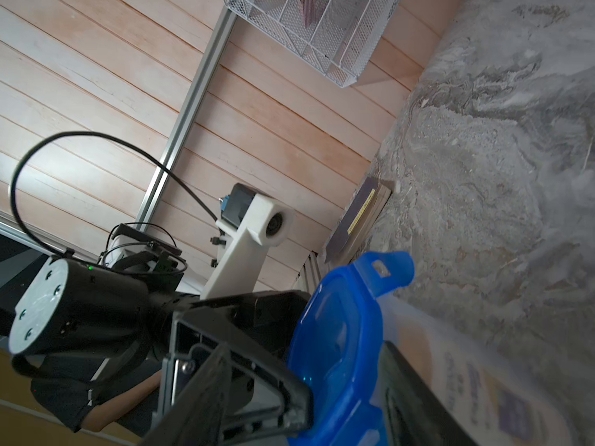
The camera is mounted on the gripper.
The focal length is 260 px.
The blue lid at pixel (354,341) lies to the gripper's right.
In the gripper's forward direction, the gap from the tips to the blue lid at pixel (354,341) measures 0.6 in.
